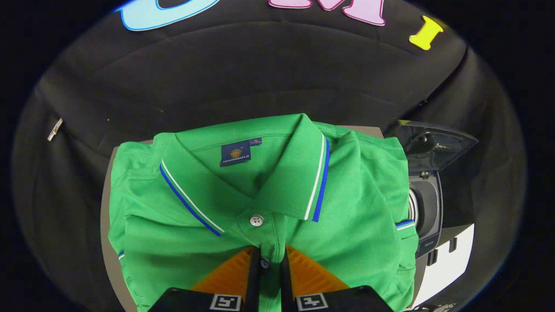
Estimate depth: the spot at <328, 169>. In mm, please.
159 millimetres
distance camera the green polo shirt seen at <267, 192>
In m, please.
0.141 metres
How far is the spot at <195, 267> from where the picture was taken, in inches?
4.3 inches
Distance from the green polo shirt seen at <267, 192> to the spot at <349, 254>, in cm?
9.3 centimetres
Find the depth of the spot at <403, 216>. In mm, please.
144 millimetres
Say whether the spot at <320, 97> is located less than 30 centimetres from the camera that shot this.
No
